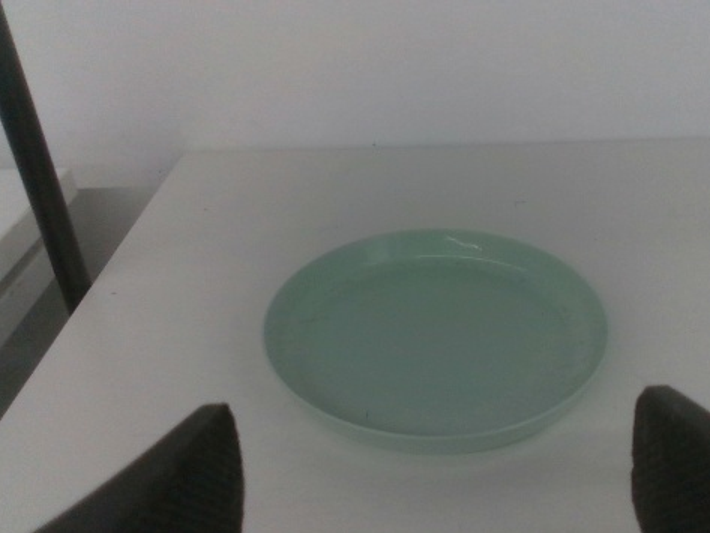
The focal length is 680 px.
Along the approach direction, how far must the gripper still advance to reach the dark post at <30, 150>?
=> 29.1 centimetres.
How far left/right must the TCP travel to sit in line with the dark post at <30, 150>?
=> Left: 22.7 centimetres.
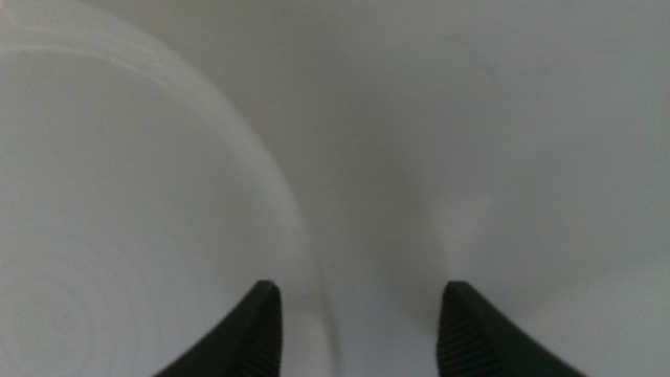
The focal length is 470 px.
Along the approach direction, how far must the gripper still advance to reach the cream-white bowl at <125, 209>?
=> 3.0 centimetres.
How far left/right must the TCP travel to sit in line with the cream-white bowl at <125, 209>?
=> Left: 6.9 centimetres.
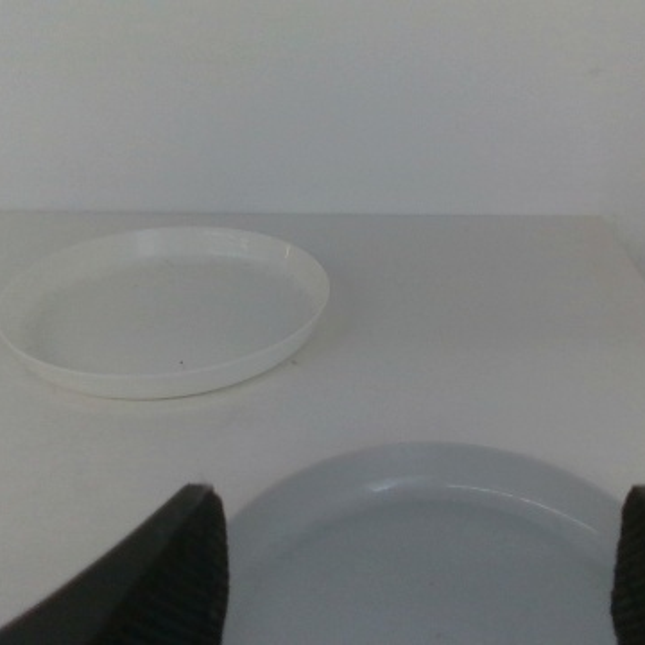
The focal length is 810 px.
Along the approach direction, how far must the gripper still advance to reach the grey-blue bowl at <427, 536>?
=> 18.4 centimetres.
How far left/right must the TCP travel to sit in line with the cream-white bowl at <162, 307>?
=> Left: 14.4 centimetres.
